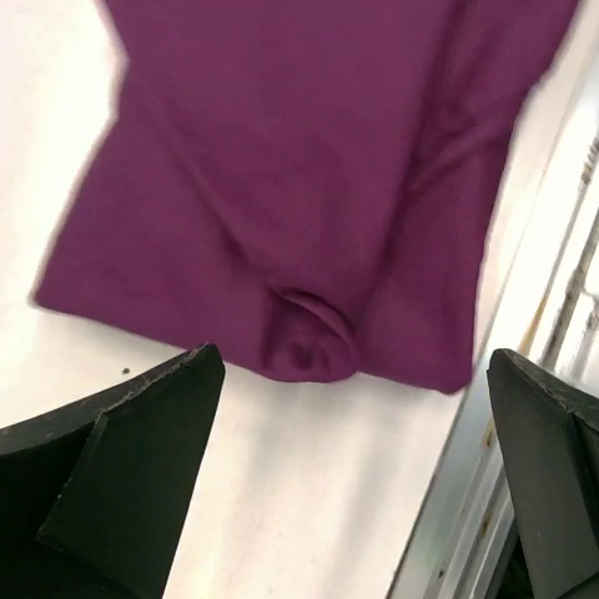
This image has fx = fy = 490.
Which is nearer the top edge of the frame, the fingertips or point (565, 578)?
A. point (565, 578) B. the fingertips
B.
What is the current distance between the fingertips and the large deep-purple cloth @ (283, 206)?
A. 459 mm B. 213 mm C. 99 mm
C.
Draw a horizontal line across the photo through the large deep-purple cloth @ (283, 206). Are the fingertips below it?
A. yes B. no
A.
